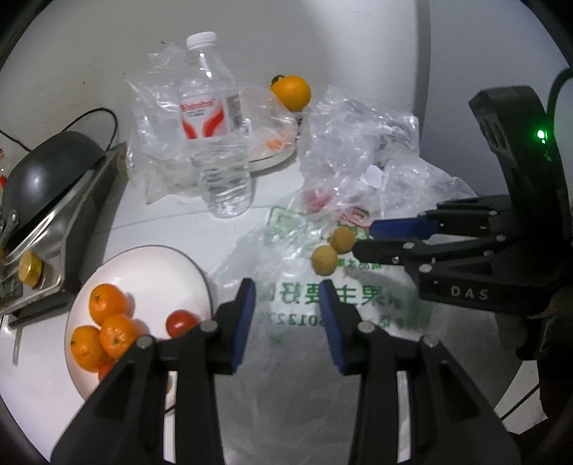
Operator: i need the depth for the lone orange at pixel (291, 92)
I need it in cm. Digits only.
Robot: 40.9
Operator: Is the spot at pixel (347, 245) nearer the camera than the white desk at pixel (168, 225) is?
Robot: Yes.
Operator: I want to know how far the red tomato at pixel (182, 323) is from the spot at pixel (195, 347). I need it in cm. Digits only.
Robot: 9.1
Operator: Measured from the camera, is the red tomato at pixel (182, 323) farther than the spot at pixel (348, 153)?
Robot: No.
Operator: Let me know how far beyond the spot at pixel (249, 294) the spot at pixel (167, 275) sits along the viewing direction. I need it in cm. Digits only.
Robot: 8.4
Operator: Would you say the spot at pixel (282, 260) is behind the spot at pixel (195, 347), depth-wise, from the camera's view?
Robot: Yes.
